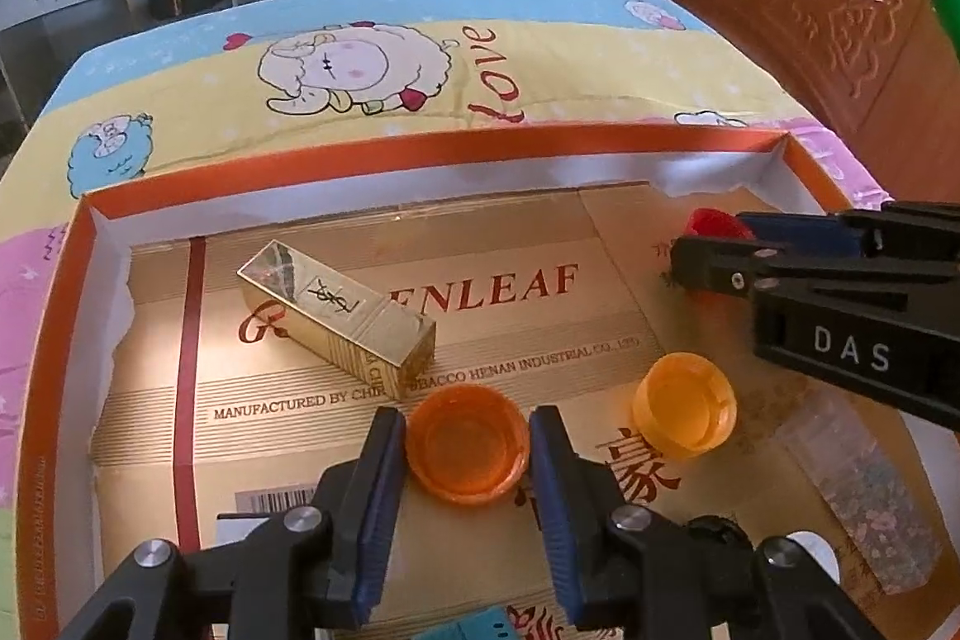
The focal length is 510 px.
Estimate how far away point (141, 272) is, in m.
0.155
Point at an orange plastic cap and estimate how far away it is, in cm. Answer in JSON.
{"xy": [468, 438], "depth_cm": 11.8}
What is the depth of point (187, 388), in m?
0.132
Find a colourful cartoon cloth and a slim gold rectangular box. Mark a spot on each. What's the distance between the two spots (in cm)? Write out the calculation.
Colourful cartoon cloth: at (308, 70), depth ≈ 24.9 cm
Slim gold rectangular box: at (354, 327), depth ≈ 12.9 cm
Difference in the image plane ≈ 14.3 cm
Depth difference = 24.9 - 12.9 = 12.0 cm
Total distance = √(difference in the image plane² + depth difference²) = √(14.3² + 12.0²) = 18.7 cm
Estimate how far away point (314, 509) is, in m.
0.076
